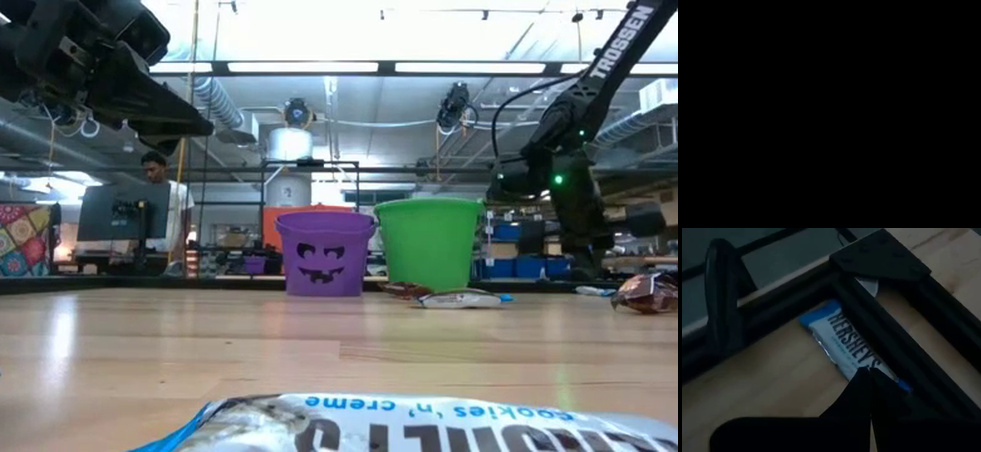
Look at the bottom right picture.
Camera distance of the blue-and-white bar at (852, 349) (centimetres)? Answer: 14.4cm, roughly.
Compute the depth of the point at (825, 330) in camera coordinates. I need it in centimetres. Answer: It's about 14.9cm away.
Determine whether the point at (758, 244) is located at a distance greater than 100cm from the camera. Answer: yep
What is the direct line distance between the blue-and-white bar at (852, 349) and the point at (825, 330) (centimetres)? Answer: My estimate is 2.4cm.
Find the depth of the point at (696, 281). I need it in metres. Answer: Depth: 1.211m.
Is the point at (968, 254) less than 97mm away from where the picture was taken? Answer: nope
